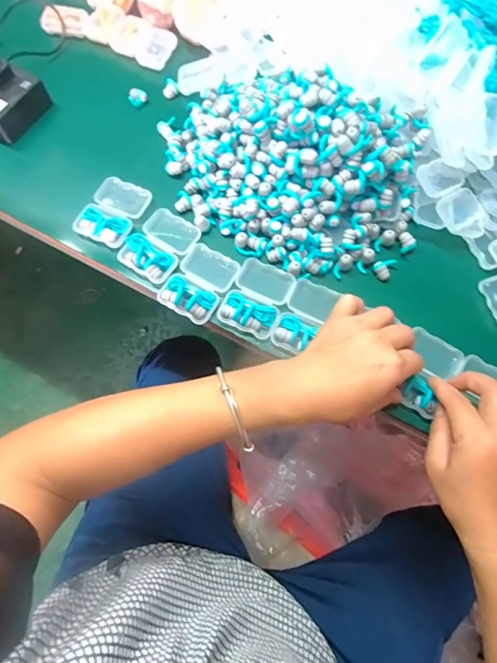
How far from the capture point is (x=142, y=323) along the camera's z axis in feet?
3.856

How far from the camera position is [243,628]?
0.322m

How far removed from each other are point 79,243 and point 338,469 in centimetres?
69.5

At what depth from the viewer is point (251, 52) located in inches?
19.26

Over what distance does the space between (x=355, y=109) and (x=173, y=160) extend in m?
0.197

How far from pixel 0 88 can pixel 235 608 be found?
0.577 metres

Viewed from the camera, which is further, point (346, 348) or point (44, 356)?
point (44, 356)

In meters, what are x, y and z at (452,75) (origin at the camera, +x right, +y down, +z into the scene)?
(0.200, -0.252, 0.382)

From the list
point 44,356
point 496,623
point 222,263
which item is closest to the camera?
point 496,623

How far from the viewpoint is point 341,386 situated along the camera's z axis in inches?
11.26

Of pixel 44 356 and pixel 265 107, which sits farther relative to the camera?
pixel 44 356

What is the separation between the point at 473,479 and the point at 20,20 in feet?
2.309

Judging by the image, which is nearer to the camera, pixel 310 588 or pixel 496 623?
pixel 496 623

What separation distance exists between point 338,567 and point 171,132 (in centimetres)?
55.7

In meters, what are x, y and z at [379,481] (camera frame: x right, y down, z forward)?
(0.270, 0.309, 0.801)

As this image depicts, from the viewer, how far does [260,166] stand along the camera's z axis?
1.274 feet

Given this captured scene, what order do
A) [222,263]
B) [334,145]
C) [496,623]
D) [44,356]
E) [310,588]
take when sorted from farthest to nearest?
[44,356] → [310,588] → [222,263] → [334,145] → [496,623]

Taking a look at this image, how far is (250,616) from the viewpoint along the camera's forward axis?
340mm

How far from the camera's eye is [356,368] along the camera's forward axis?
29.1 centimetres

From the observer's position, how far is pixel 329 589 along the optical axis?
1.515 ft

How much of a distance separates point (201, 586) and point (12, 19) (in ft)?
2.224

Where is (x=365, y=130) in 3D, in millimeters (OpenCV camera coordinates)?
(110, -188, 363)

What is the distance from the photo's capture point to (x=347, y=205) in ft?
1.311
